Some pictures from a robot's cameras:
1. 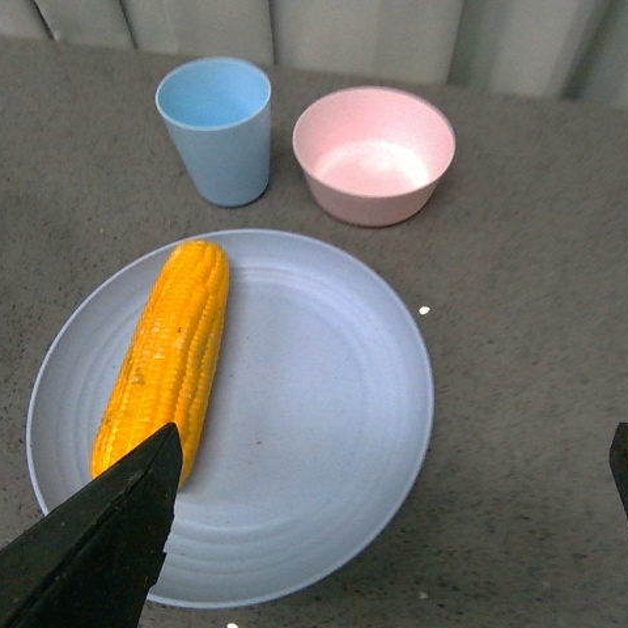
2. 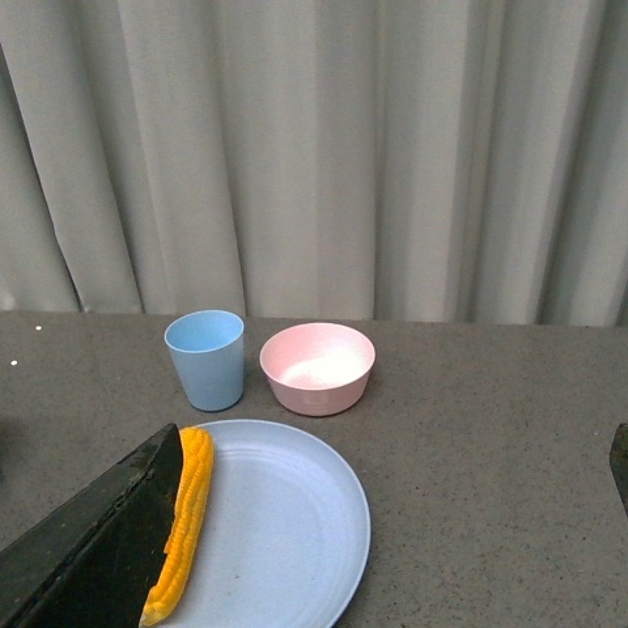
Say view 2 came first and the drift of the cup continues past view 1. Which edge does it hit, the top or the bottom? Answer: the top
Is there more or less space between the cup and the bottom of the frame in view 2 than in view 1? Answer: less
